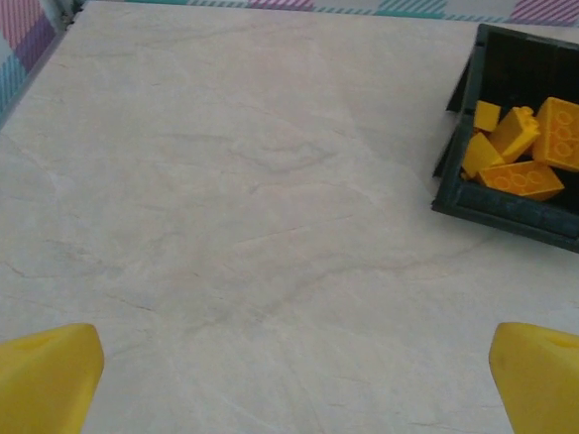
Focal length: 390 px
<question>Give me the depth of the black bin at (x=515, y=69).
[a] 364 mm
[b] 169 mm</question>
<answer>[a] 364 mm</answer>
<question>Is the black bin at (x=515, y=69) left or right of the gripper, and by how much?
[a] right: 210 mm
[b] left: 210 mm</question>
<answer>[a] right: 210 mm</answer>
